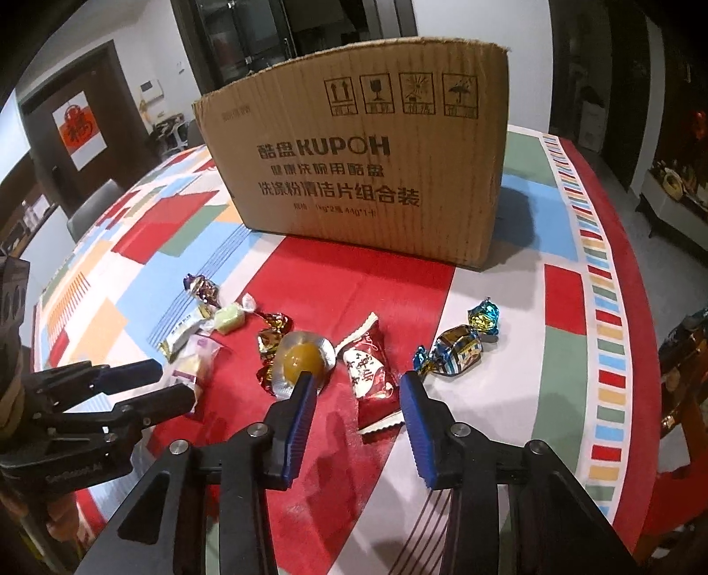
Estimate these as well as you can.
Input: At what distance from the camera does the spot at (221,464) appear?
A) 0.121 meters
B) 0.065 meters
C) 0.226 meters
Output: B
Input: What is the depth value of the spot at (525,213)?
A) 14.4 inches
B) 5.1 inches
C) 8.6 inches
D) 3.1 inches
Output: C
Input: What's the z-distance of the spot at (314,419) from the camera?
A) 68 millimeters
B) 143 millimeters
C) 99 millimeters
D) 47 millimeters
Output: B
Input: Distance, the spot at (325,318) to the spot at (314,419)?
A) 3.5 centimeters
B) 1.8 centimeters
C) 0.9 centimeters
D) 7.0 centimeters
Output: D
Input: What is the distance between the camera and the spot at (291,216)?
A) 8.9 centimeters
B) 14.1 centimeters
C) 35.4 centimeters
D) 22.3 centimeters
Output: D
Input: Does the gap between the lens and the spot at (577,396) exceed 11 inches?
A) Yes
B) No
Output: B
